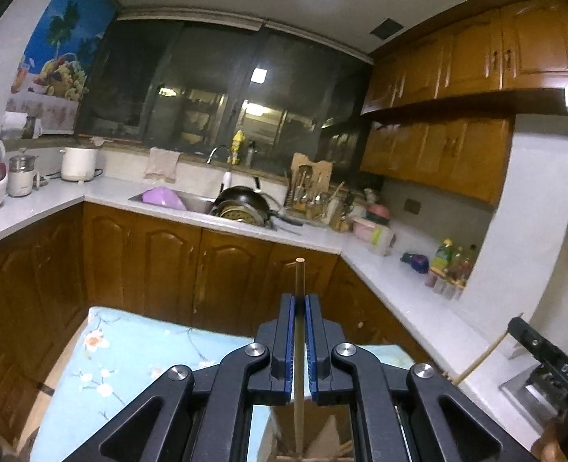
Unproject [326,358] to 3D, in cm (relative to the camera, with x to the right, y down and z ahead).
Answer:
(1.3, 4.0, 7.2)

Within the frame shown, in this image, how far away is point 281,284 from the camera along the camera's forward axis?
4.226ft

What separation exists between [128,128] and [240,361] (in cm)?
225.8

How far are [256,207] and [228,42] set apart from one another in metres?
1.52

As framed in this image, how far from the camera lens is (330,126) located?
2.00m

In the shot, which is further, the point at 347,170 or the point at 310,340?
the point at 347,170

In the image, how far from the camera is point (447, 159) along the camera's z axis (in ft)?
3.51

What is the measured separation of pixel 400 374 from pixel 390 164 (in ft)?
5.86

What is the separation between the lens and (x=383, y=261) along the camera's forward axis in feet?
4.10

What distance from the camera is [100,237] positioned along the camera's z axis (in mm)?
1102

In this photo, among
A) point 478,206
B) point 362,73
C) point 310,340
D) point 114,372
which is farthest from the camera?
point 362,73

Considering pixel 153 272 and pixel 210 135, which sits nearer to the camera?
pixel 153 272

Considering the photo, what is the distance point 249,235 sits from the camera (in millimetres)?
1188

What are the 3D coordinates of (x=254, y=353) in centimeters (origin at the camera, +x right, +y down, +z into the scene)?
(-1.0, 3.8, 7.3)

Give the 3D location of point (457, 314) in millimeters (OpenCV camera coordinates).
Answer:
(660, 317, 766)

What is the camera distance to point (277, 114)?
6.266 ft

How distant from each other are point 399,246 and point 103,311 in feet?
5.70

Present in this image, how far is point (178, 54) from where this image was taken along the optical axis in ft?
5.30

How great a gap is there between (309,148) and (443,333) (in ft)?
5.76

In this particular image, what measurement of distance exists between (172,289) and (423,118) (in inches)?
69.54

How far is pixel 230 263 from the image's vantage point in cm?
122.6

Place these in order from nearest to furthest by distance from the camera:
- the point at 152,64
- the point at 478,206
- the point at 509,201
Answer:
the point at 509,201
the point at 478,206
the point at 152,64

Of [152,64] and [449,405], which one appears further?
[152,64]
